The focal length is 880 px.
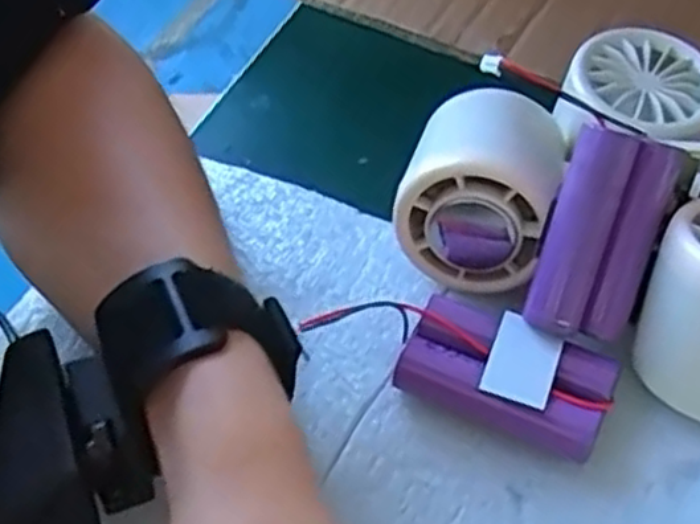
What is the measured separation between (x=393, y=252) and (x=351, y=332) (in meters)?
0.038

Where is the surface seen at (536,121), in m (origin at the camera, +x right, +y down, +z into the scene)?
(0.068, -0.051, 0.322)

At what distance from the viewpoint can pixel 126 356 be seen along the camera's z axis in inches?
9.78

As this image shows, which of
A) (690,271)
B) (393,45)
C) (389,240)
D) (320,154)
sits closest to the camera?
(690,271)

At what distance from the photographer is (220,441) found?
21.6cm

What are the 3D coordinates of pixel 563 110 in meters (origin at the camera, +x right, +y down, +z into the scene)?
(0.077, -0.055, 0.319)

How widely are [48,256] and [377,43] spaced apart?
19.5 centimetres

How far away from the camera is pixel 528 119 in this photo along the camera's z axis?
322 mm

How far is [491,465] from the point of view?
28.4cm

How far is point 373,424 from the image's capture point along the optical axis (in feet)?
0.954

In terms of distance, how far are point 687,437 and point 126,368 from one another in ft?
0.574

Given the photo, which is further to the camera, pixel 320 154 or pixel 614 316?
pixel 320 154

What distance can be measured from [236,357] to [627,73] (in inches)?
7.15

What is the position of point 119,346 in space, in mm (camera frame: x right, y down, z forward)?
(-65, 24, 250)

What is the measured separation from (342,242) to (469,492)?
4.14 inches

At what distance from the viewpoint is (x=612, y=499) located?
27.5 cm

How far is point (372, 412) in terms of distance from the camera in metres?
0.293

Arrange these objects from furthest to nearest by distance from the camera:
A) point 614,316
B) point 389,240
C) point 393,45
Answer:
point 393,45, point 389,240, point 614,316

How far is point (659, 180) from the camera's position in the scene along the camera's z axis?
0.912 feet

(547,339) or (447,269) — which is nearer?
(547,339)

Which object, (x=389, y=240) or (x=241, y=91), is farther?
(x=241, y=91)

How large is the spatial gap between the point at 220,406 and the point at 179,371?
0.016 metres

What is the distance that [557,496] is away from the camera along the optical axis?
277mm
